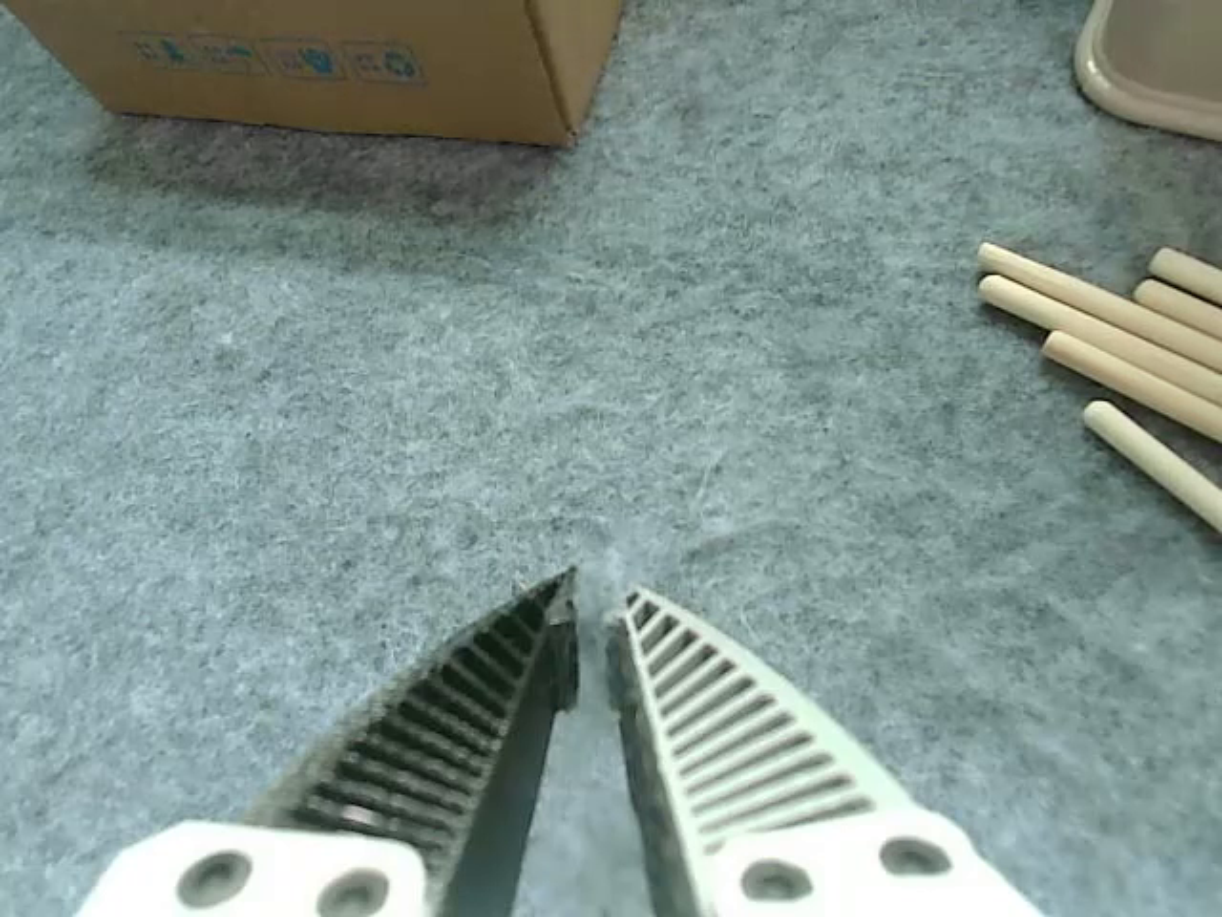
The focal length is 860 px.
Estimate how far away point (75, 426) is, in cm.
20.5
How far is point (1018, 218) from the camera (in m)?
0.183
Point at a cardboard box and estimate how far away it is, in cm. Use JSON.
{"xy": [447, 67], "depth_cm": 19.5}
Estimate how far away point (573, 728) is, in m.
0.154
